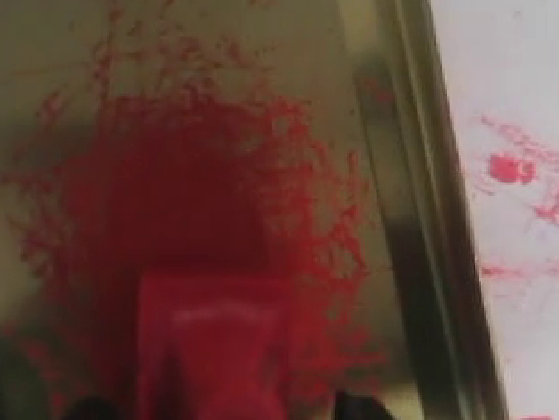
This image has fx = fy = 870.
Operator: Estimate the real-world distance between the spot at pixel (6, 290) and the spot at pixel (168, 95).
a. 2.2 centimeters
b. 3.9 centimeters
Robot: b
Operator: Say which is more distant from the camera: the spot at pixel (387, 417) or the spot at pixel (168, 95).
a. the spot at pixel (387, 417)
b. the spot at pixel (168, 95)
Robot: b
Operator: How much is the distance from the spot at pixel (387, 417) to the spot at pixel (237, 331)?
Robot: 2.3 centimeters.
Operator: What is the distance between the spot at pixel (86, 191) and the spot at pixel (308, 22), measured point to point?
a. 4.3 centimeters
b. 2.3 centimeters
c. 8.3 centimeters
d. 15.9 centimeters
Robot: a
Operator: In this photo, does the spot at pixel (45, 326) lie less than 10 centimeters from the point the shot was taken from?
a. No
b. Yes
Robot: a
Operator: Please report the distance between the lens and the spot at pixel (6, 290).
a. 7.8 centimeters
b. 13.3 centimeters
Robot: b
